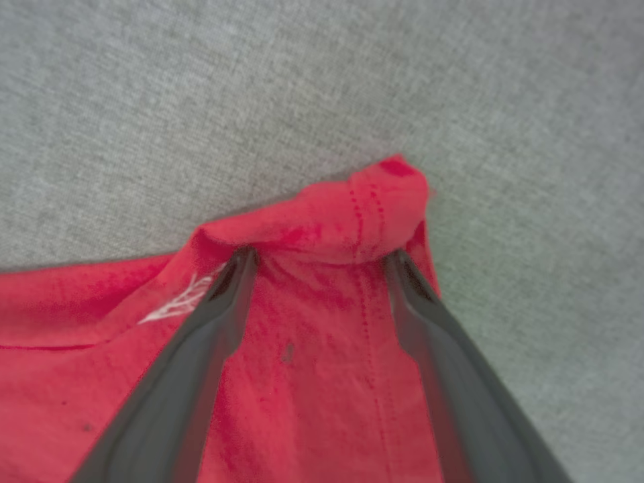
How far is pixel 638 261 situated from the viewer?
99mm

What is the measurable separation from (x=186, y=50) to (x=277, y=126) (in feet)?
0.089

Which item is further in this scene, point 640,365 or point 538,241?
point 640,365

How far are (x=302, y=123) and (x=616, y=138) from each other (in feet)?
0.269

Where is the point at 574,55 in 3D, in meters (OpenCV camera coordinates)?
(0.060, -0.044, 0.075)

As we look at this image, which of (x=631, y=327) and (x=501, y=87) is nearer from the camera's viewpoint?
(x=501, y=87)

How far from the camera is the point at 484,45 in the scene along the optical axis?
7.2cm

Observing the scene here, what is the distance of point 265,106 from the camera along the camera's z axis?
0.264ft

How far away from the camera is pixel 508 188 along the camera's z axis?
85 mm

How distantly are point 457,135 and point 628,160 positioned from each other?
0.164 ft

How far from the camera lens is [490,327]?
102mm

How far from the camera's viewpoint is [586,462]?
137 mm

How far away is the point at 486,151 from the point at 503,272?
36 mm

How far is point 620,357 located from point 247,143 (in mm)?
144

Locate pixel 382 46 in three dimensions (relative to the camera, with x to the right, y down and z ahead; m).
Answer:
(0.014, -0.044, 0.073)

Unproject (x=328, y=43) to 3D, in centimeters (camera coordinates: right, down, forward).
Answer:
(0.1, -4.5, 7.4)

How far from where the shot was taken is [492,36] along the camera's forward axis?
0.236ft

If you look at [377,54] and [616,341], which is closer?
[377,54]

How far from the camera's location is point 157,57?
77 mm

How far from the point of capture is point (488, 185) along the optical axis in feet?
0.278
